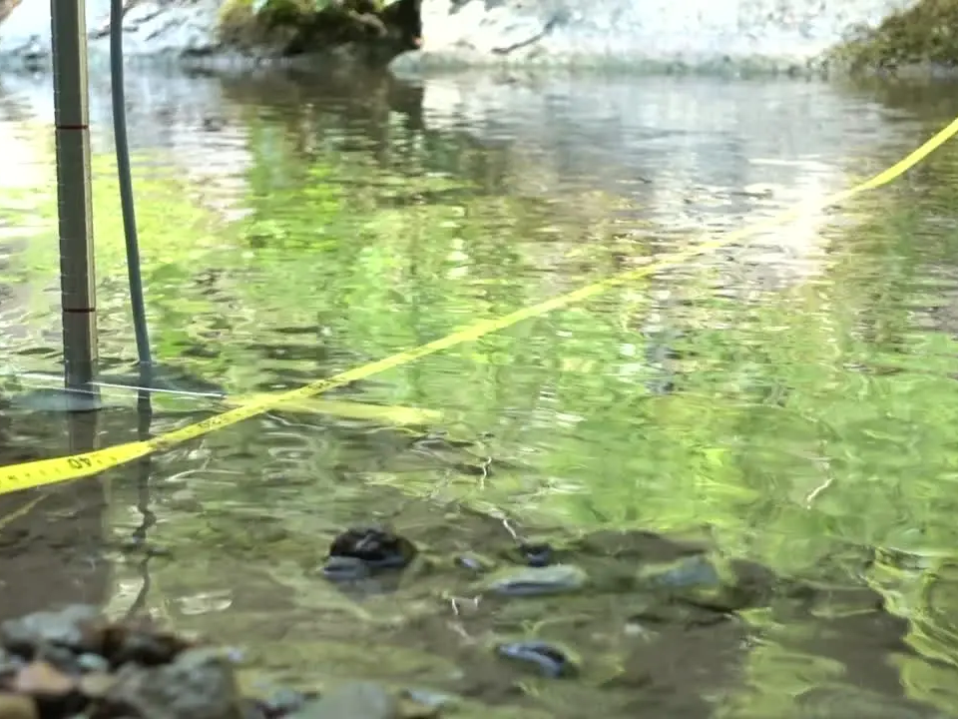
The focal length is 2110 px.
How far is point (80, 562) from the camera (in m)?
0.950
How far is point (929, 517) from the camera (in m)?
1.006
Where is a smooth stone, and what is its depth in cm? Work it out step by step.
Position in the image: (537, 581)
Edge pixels: (484, 585), (588, 577)
Span in pixels = √((588 − 484)² + (585 − 577)²) = 104 px
Real span ≈ 4.6 cm
Depth = focal length × real span ÷ span in pixels = 2110 × 4.6 ÷ 104 = 93.3 cm
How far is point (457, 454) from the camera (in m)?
1.109
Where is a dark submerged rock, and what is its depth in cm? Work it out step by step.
Position in the image: (366, 553)
Edge pixels: (324, 562), (415, 545)
Span in pixels = √((415 − 324)² + (562 − 545)²) = 93 px
Real span ≈ 4.1 cm
Depth = focal length × real span ÷ span in pixels = 2110 × 4.1 ÷ 93 = 93.0 cm
